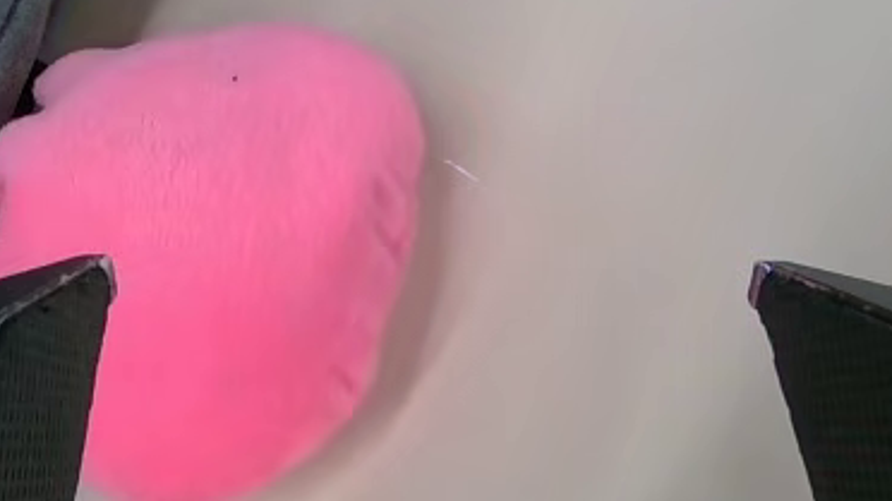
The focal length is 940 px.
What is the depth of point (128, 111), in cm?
17.2
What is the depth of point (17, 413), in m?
0.077
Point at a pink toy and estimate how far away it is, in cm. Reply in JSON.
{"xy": [221, 260], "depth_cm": 16.2}
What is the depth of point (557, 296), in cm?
18.9
